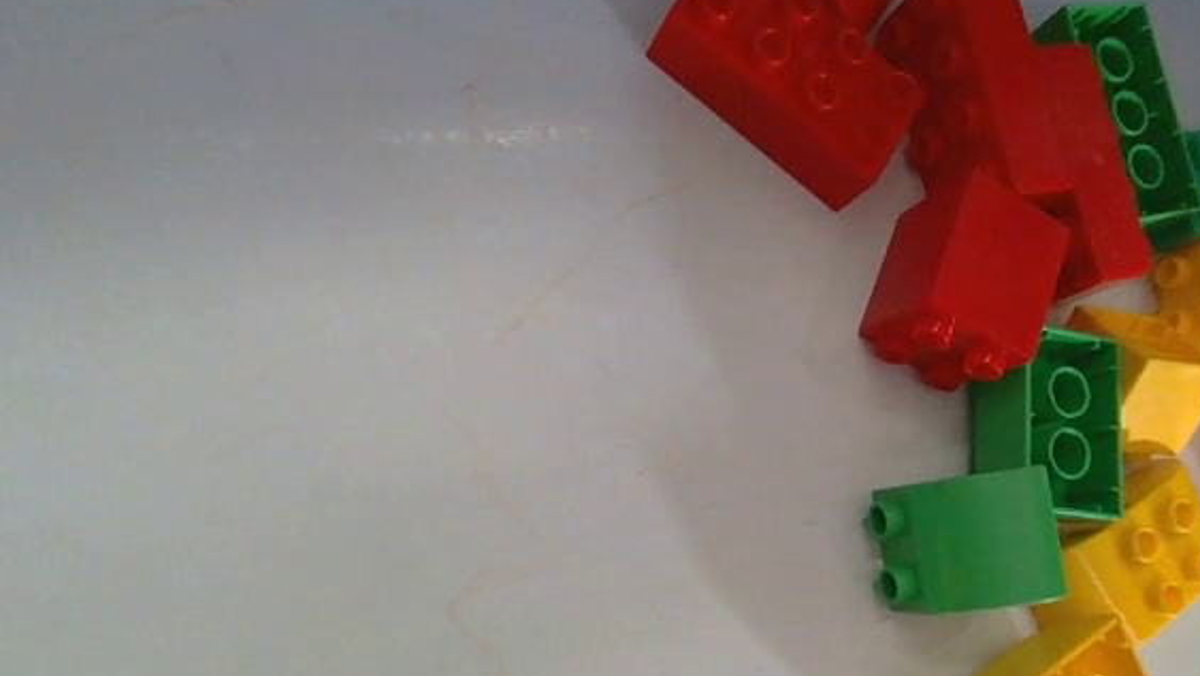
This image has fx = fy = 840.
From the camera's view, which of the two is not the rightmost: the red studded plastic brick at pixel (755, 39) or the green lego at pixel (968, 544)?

the red studded plastic brick

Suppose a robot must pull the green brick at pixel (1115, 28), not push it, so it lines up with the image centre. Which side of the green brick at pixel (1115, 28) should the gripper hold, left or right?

left

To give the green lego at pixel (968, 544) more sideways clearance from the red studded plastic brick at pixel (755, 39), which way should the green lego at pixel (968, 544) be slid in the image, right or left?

right

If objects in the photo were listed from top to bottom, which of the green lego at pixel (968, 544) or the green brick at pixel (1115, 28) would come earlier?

the green brick

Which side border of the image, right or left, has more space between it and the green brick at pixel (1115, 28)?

left

